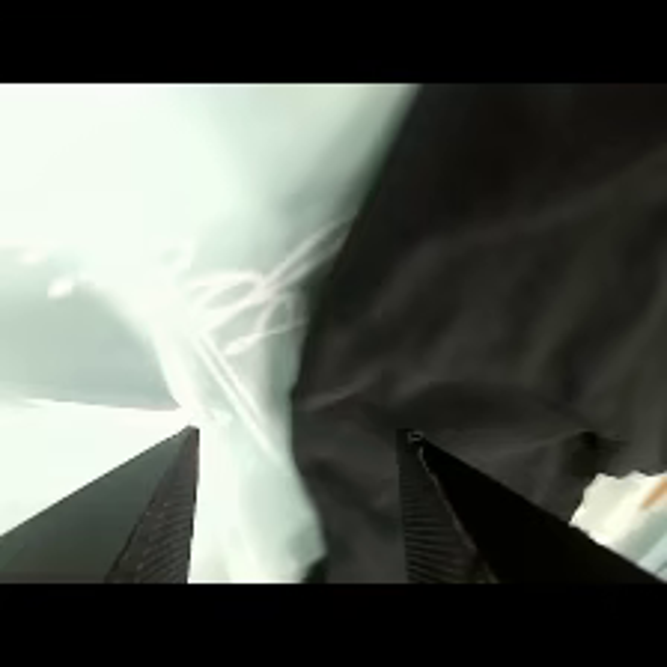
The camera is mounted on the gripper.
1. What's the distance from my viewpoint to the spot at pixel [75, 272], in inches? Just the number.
6.8
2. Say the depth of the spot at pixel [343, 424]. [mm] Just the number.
265
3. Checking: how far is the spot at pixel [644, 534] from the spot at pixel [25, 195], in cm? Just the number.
55.8
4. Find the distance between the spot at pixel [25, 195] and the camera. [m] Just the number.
0.155
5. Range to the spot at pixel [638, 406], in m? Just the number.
0.379
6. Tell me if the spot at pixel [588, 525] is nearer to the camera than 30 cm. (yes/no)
no
